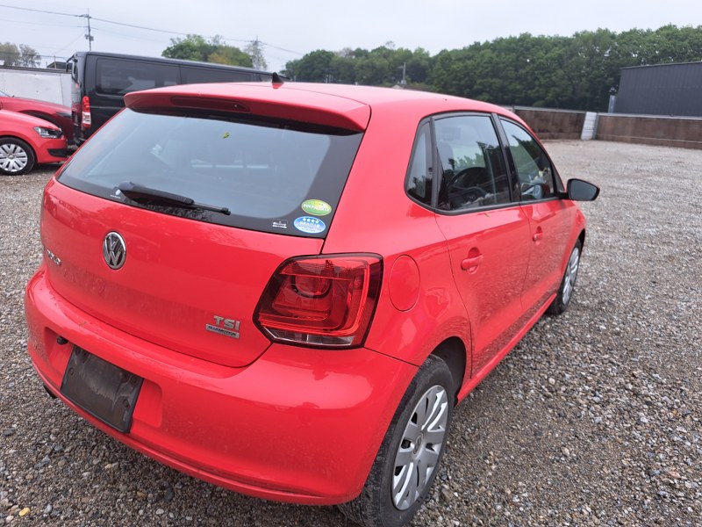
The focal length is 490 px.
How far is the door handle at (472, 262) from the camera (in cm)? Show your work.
Edges: (460, 265), (483, 259)
Actual span ~ 7.9 cm
Span in pixels = sqrt((483 - 460)**2 + (265 - 259)**2) = 24 px
Distance = focal length * actual span / span in pixels = 490 * 7.9 / 24 = 161.3 cm
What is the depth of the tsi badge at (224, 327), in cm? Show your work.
Edges: (205, 324), (239, 332)
Actual span ~ 9.0 cm
Span in pixels = sqrt((239 - 205)**2 + (332 - 324)**2) = 35 px
Distance = focal length * actual span / span in pixels = 490 * 9.0 / 35 = 126.0 cm
